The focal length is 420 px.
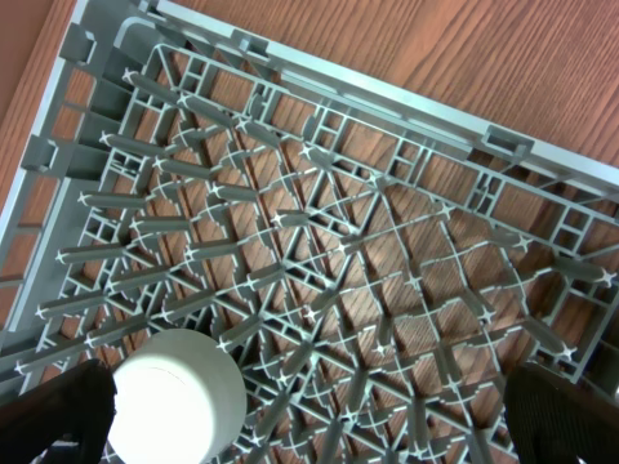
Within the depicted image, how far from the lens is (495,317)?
350mm

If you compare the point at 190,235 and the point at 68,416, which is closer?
the point at 68,416

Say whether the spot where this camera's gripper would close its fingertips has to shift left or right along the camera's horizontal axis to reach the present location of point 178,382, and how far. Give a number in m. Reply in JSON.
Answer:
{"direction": "left", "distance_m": 0.100}

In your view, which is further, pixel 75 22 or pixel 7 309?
pixel 7 309

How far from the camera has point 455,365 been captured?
13.85 inches

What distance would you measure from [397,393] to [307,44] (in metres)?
0.332

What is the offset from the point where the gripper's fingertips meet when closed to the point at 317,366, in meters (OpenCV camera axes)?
(0.008, 0.090, 0.291)

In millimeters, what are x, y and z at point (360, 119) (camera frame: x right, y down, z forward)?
(45, -100, 370)

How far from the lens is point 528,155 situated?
0.265m

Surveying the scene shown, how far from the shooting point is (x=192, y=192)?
41.7 centimetres

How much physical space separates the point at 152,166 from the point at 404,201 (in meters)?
0.250

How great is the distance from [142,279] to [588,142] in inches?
16.33

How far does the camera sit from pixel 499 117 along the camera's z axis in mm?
361

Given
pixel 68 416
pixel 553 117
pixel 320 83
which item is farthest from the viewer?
pixel 553 117

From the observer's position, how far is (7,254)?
1.177 feet

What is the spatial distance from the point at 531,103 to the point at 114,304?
1.432ft

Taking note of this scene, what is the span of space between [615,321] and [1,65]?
24.66 inches

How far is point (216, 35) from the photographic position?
1.045 ft

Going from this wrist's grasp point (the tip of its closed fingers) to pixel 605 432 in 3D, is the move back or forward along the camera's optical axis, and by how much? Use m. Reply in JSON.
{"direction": "back", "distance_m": 0.030}

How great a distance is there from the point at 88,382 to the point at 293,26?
39.2 cm

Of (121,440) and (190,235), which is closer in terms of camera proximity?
(121,440)

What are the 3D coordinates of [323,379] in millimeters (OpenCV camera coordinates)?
(12, 136, 386)

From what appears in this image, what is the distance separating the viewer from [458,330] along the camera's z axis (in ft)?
1.185

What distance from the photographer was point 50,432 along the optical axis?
0.241ft

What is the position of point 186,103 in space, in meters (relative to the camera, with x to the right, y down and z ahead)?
(-0.118, -0.123, 0.398)

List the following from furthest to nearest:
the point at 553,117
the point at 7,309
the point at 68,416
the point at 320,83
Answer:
the point at 7,309 → the point at 553,117 → the point at 320,83 → the point at 68,416

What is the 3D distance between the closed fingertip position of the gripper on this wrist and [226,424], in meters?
0.274
